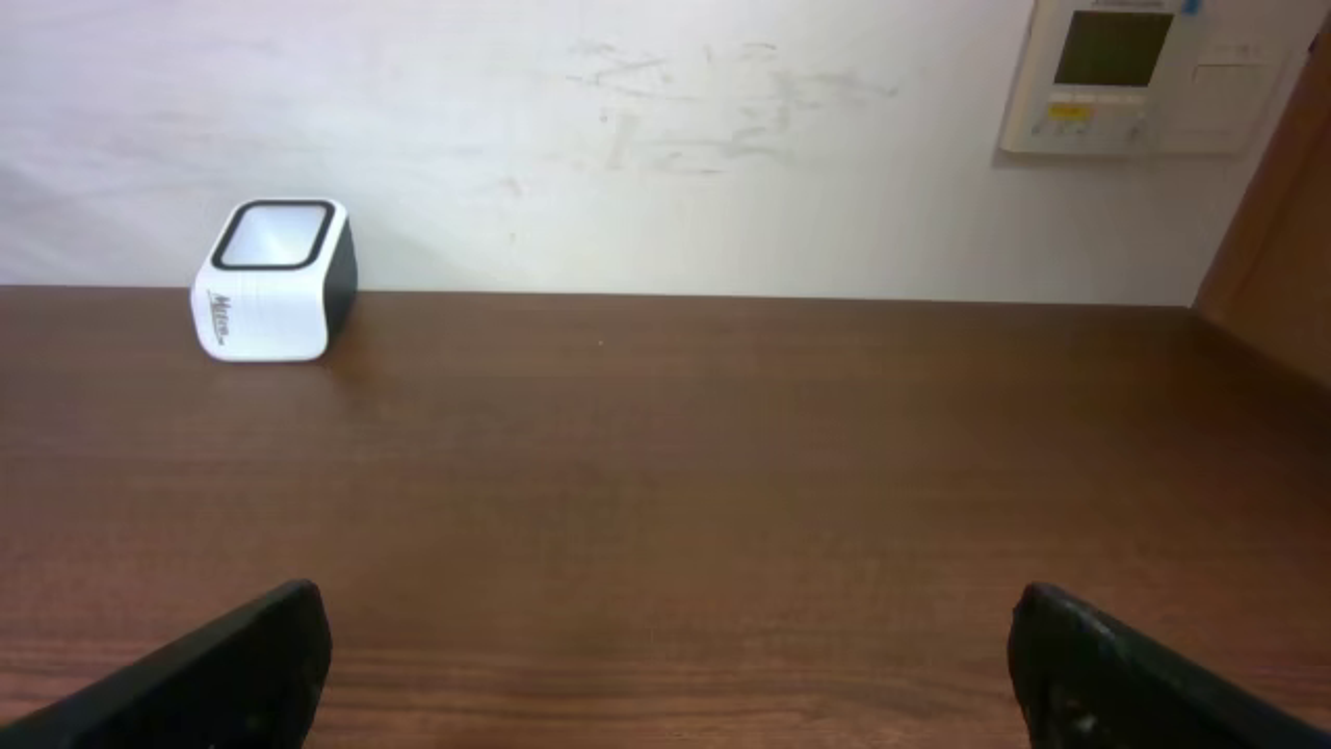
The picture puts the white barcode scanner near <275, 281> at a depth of 47 centimetres.
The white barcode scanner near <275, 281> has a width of 11 centimetres.
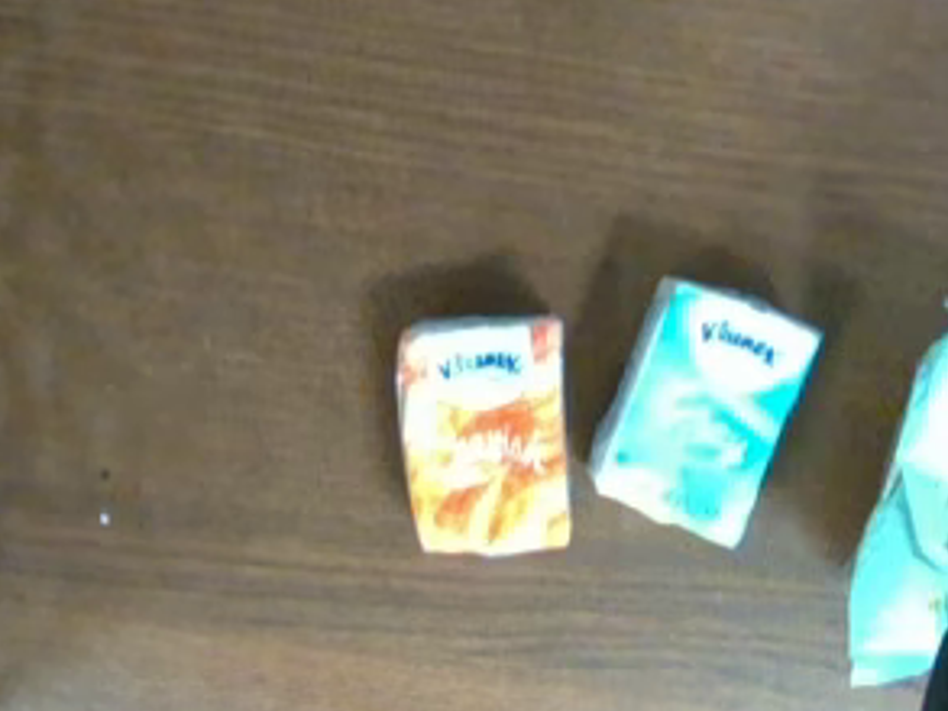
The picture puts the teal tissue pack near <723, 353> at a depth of 34 centimetres.
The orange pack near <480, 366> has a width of 5 centimetres.
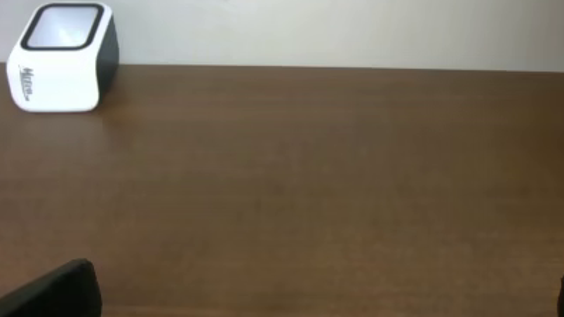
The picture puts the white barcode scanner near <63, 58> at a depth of 47 centimetres.
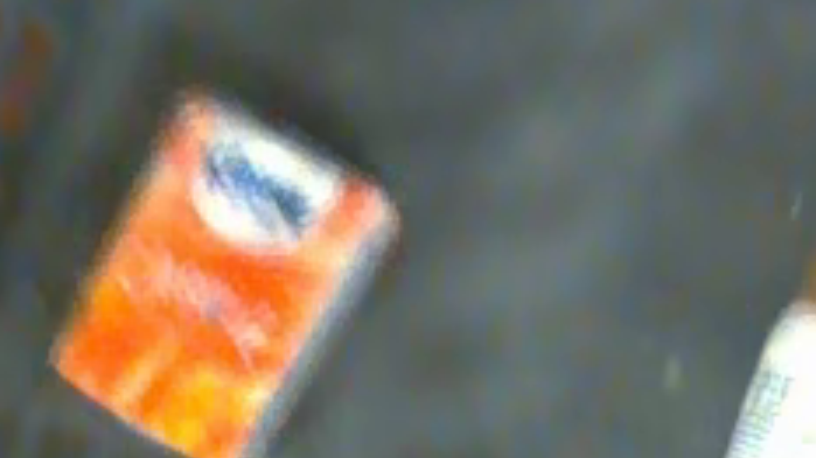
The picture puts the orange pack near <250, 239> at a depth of 26 centimetres.
